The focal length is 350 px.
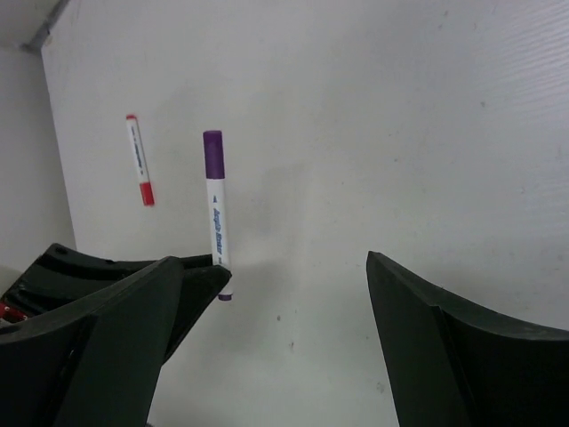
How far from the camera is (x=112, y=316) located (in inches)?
3.56

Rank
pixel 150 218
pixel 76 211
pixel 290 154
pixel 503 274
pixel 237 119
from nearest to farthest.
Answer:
pixel 503 274
pixel 290 154
pixel 237 119
pixel 150 218
pixel 76 211

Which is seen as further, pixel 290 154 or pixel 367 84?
pixel 290 154

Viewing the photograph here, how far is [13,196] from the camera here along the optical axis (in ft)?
2.220

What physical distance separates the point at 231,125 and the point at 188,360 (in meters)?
0.308

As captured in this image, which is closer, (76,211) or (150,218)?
(150,218)

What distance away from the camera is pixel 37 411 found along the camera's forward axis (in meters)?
0.066

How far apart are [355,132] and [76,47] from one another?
54.0cm

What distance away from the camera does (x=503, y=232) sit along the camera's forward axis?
0.657 ft

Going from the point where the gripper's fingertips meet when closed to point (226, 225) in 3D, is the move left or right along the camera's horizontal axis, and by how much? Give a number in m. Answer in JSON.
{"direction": "left", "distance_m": 0.036}

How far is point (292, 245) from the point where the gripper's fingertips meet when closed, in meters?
0.160

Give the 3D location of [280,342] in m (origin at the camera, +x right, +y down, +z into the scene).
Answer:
(-0.005, 0.120, 0.336)

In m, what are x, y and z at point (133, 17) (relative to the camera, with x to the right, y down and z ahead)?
(-0.191, -0.248, 0.434)

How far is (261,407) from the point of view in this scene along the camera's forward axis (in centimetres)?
36.7

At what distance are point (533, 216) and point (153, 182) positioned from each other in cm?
40.5

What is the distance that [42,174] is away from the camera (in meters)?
0.718

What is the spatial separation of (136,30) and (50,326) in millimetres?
459

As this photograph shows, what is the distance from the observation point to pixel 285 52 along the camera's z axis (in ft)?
0.937

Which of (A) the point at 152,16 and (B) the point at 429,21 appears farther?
(A) the point at 152,16

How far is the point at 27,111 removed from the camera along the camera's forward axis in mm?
720

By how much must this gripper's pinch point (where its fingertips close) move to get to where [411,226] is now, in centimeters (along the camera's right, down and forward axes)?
(8.9, -1.2, 8.7)

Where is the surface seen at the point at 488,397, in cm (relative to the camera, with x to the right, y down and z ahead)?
(3.6, 3.2, 6.2)

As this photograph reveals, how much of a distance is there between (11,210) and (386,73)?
74.4cm

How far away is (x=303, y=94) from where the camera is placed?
0.280 m

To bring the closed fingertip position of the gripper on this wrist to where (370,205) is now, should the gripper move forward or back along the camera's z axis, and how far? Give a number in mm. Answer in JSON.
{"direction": "forward", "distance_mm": 105}

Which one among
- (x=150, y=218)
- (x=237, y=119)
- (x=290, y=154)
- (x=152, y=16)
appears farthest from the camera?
(x=150, y=218)
